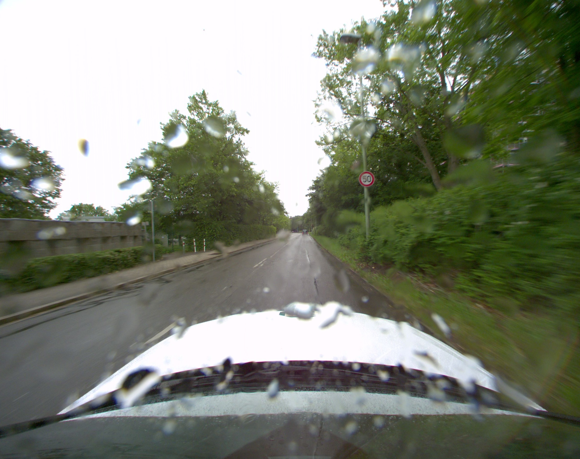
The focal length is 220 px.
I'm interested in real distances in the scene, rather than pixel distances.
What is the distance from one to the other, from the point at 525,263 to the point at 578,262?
1.95ft

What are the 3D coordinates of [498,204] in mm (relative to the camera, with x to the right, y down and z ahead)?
(3198, -372, 3396)

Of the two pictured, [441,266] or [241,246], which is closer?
[441,266]

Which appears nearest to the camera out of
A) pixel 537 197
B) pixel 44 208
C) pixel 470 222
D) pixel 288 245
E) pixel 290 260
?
pixel 537 197

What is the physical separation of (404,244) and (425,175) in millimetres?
13699

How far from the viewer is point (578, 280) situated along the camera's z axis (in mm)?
2460

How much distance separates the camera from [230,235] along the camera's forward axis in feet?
73.9

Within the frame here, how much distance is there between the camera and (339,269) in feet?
26.8

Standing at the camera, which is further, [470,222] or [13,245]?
[13,245]

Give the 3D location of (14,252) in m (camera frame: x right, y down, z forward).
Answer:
(-8.52, 0.73, 6.61)

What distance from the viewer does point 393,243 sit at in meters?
6.28

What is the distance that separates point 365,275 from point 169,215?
20143mm

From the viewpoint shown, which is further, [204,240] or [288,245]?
[288,245]

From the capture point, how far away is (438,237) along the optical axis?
4240 mm

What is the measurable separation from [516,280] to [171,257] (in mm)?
14842

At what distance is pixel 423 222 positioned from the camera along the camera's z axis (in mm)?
4650

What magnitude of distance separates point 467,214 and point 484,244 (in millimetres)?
545

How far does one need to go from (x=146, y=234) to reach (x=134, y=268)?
10.7 feet

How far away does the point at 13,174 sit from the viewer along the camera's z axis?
67.2 feet

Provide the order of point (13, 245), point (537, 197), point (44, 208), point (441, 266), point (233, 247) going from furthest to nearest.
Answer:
1. point (44, 208)
2. point (233, 247)
3. point (13, 245)
4. point (441, 266)
5. point (537, 197)

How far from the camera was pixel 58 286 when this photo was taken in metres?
6.49

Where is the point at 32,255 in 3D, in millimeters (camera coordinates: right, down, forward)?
(-8374, 851, 6956)

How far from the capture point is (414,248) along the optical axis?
512 cm
